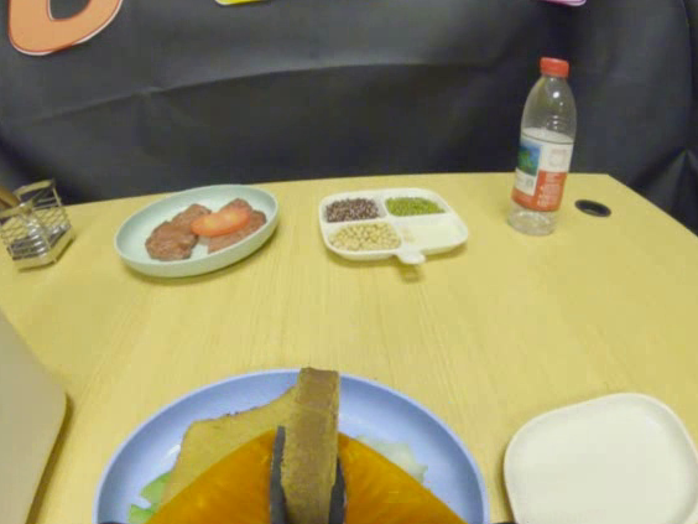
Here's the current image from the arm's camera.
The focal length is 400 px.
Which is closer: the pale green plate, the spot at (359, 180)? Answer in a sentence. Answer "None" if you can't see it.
The nearer one is the pale green plate.
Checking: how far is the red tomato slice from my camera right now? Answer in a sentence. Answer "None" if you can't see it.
It's roughly 46.9 cm from the lens.
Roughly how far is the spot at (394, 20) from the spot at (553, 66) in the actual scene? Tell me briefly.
Looks like 39.3 cm.
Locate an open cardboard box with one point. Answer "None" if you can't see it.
None
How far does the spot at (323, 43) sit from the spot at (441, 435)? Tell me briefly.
Estimated: 70.1 cm.
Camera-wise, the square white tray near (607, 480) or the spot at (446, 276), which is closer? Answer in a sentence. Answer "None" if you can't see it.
The closer one is the square white tray near (607, 480).
